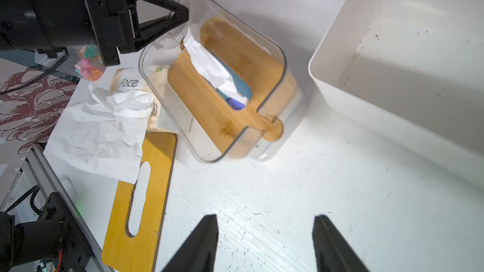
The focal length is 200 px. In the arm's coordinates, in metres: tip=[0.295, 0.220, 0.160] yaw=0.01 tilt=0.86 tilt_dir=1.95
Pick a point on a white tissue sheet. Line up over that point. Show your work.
White tissue sheet: at (100, 130)
Where the gripper would land: (315, 200)
Error right in the image ≈ -0.293 m
Error up in the image ≈ 0.085 m
Image right, in the arm's axes = (cos(yaw), sin(yaw)) = (cos(0.01), sin(0.01)) = (1.000, 0.010)
Image up, in the arm's axes = (-sin(yaw), cos(yaw)) = (-0.010, 1.000)
Move = error right × image right + error up × image up = -0.293 × (1.000, 0.010) + 0.085 × (-0.010, 1.000) = (-0.294, 0.082) m
Target = tip + move = (0.295, 0.220) + (-0.294, 0.082) = (0.001, 0.302) m
Length of the move = √((-0.294)² + 0.082²) = 0.305 m
Lined up already (within 0.02 m)? 0.305 ≥ 0.02, so no
